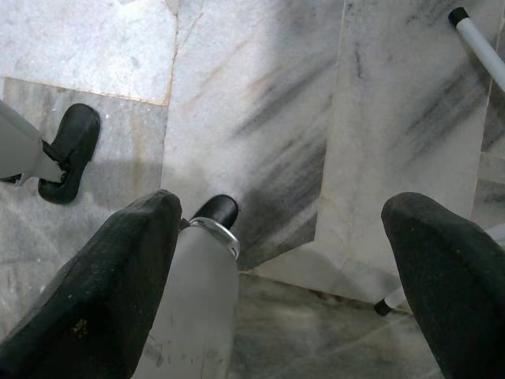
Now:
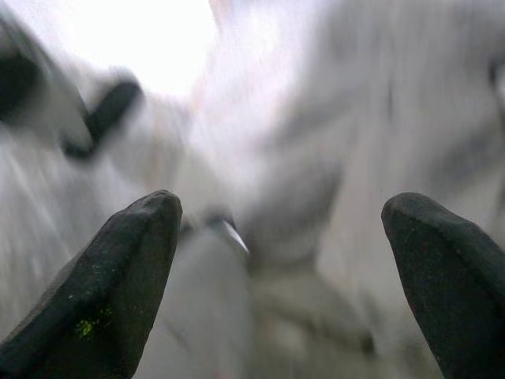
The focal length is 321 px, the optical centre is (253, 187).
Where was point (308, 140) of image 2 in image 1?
[284, 117]
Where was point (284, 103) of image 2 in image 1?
[254, 83]
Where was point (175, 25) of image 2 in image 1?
[132, 23]
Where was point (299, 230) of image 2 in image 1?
[291, 208]
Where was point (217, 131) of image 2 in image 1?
[192, 122]
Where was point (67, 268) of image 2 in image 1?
on the gripper
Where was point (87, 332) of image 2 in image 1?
on the gripper
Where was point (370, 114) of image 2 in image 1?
[342, 80]
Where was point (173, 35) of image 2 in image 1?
[132, 33]
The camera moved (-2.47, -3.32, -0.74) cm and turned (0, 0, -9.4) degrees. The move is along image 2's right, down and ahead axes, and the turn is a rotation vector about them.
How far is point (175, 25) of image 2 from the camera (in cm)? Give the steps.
Same point in image 1: (132, 23)
Lens distortion: small
Corrected for the turn = (132, 23) rotated by (0, 0, 9.4) degrees = (160, 5)
Shift in y = 5 - 25 = -20 px
Pixels from centre = 5 - 187 = -182 px
Depth = (focal length * move down - pixels from centre * move ahead) / shift = (321 * (-3.32) - (-182) * (-0.74)) / (-20) = (-1065.72 - 134.68) / (-20) = -1200.4 / (-20) = 60.0 cm
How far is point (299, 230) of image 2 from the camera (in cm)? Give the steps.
Same point in image 1: (291, 208)
Lens distortion: small
Corrected for the turn = (291, 208) rotated by (0, 0, 9.4) degrees = (287, 214)
Shift in y = 214 - 230 = -16 px
Pixels from centre = 214 - 187 = 27 px
Depth = (focal length * move down - pixels from centre * move ahead) / shift = (321 * (-3.32) - 27 * (-0.74)) / (-16) = (-1065.72 - (-19.98)) / (-16) = -1045.74 / (-16) = 65.4 cm
